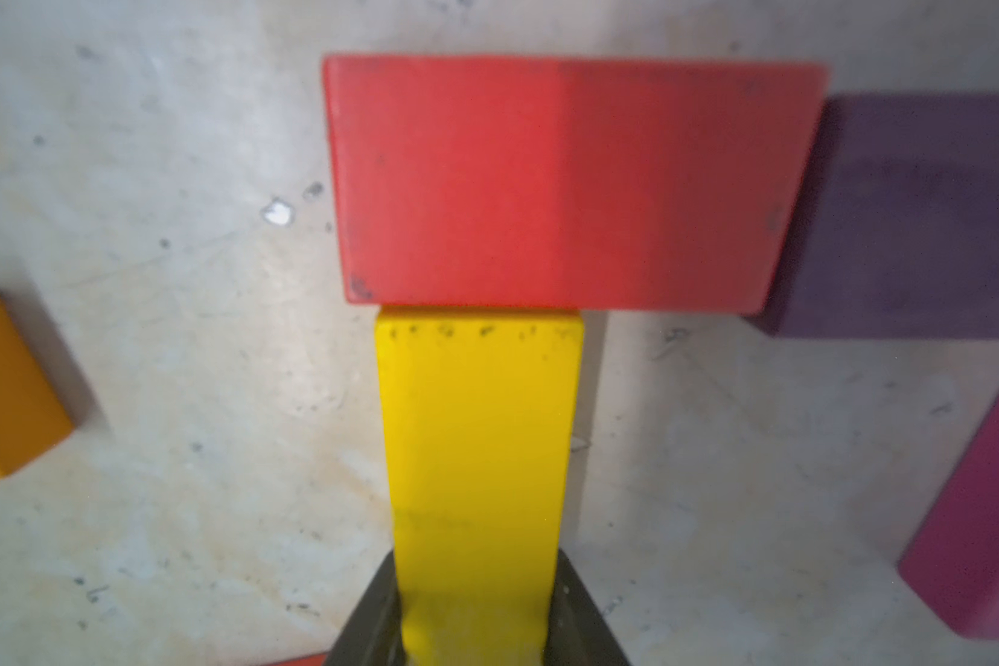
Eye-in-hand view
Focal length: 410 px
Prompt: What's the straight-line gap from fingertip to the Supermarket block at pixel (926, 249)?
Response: Something like 9.3cm.

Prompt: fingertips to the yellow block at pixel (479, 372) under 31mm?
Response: no

